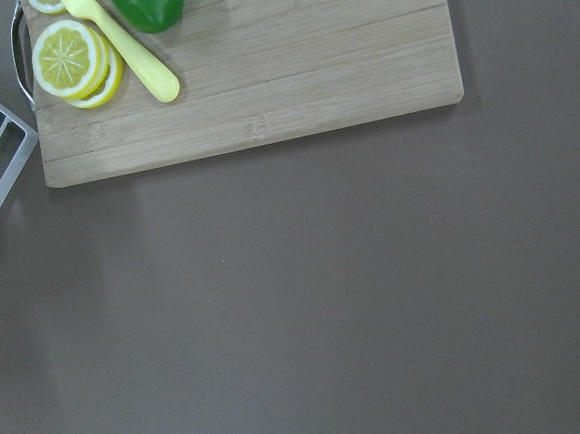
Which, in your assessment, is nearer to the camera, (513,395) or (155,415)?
(513,395)

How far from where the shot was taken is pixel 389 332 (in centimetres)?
31.4

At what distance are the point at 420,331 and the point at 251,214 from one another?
15.1 centimetres

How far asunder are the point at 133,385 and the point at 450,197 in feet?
0.95

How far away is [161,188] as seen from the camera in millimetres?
350

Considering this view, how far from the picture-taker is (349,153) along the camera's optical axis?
319 millimetres

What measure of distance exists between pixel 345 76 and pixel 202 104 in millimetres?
107

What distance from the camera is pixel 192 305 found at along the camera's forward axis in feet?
1.13

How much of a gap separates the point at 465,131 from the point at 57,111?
1.035ft

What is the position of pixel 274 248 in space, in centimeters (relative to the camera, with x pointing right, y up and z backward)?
(-1.2, -2.4, -33.1)

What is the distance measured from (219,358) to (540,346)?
0.23 metres

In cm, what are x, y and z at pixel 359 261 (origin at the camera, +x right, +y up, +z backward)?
(5.1, -3.3, -31.8)

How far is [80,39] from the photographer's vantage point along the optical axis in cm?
32.8

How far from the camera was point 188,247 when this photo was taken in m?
0.35

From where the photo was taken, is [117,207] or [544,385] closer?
[544,385]

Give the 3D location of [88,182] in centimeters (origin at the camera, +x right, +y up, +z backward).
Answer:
(-16.8, 2.9, -36.2)

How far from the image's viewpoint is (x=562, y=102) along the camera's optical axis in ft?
0.95

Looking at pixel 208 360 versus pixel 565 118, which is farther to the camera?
pixel 208 360

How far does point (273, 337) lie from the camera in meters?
0.33

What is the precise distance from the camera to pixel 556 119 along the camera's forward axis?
291 mm

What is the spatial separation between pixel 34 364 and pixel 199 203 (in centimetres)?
20.8
